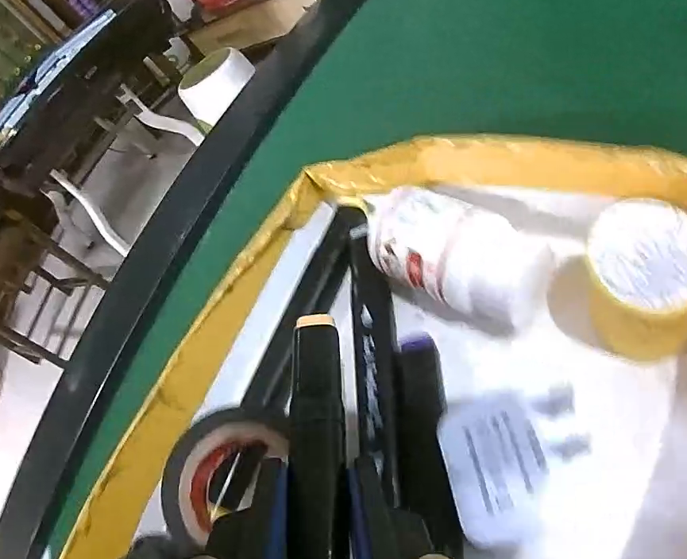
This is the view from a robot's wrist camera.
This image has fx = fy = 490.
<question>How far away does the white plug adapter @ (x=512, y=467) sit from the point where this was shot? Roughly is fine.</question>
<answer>~111 millimeters.</answer>
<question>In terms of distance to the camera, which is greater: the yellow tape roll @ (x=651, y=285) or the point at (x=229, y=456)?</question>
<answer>The point at (x=229, y=456).</answer>
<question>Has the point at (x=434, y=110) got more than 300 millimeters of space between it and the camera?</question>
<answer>Nope.</answer>
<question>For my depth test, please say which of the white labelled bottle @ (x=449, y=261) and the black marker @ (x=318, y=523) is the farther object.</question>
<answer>The white labelled bottle.</answer>
